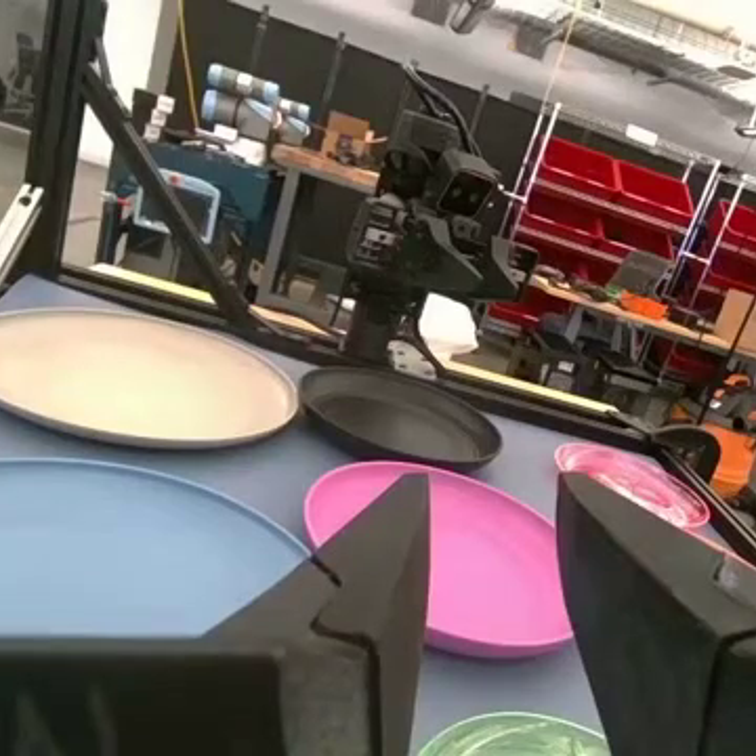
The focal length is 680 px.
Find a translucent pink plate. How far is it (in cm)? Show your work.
Pixel: (618, 469)
Edges: (564, 445), (708, 514)
Apparent span = √((708 - 564)² + (514 - 445)²) = 160 px
Real span ≈ 15.3 cm
Depth = focal length × real span / apparent span = 680 × 15.3 / 160 = 65.0 cm
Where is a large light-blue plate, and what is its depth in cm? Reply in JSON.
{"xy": [26, 547], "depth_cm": 33.3}
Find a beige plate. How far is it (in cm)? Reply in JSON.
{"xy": [129, 379], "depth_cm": 54.5}
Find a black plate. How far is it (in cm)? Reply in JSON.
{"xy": [385, 416], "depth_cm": 64.8}
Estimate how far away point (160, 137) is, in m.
2.68
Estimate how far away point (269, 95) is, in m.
2.67
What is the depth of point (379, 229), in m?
0.57
